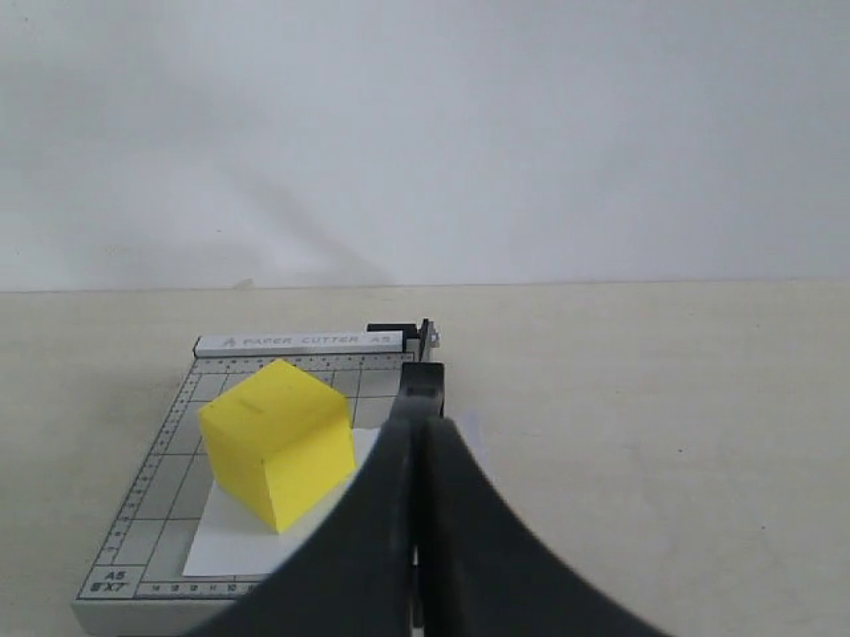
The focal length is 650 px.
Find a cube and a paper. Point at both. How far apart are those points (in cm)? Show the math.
Cube: at (275, 434), depth ≈ 35.6 cm
Paper: at (231, 544), depth ≈ 36.8 cm
Gap across the image ≈ 6.9 cm
Depth gap = 36.8 − 35.6 = 1.2 cm
Distance = √(gap across the image² + depth gap²) = √(6.9² + 1.2²) = 7.0 cm
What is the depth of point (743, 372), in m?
0.52
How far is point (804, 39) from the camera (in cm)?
50.7
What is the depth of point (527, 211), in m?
0.60
